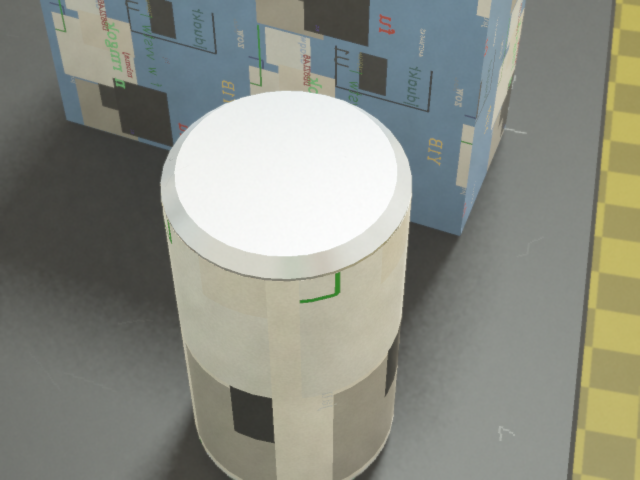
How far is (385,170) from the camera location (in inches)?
12.93

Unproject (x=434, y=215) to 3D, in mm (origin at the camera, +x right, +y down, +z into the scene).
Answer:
(42, -9, 468)

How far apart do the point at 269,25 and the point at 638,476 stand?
2.610 feet

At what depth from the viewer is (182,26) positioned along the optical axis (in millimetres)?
443

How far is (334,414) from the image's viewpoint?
36.6 centimetres

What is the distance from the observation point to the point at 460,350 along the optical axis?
440 millimetres

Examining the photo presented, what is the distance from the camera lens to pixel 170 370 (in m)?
0.435

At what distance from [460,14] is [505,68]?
0.227 ft

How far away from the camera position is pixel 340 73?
0.431 m

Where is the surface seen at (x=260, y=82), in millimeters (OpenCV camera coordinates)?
(-21, -56, 449)

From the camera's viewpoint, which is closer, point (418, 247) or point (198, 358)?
point (198, 358)

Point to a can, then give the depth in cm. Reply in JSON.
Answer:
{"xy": [289, 282], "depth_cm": 31.2}

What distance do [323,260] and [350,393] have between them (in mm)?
63

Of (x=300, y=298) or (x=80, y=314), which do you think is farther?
(x=80, y=314)

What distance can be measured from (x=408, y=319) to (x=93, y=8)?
0.521 feet

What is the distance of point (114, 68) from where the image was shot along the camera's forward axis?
1.556 ft

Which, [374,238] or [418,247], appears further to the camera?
[418,247]

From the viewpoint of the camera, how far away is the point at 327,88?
43.9cm
